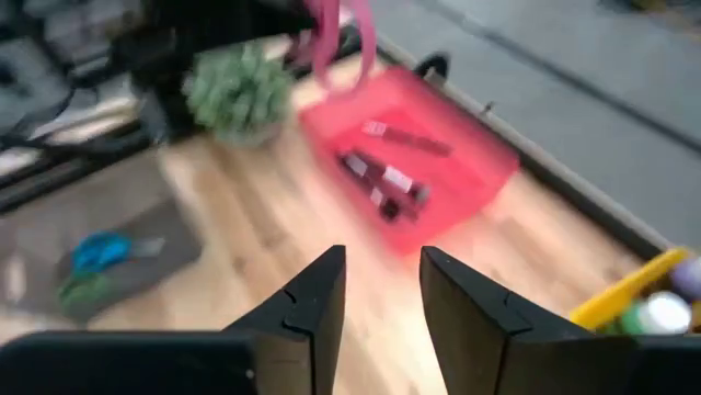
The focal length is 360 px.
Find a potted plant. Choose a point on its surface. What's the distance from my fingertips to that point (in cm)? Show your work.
Where the fingertips would meet: at (386, 261), depth ≈ 10.9 cm
Potted plant: at (237, 86), depth ≈ 47.2 cm
Ahead = object depth − fingertip depth = 47.2 − 10.9 = 36.3 cm
Right of the fingertips ≈ -16.2 cm
Down from the fingertips ≈ -16.9 cm
Straight-line distance = √(ahead² + right² + down²) = √(36.3² + (-16.2)² + (-16.9)²) = 43.2 cm
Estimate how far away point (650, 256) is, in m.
0.406
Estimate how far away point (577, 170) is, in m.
1.547
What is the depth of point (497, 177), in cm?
46.5
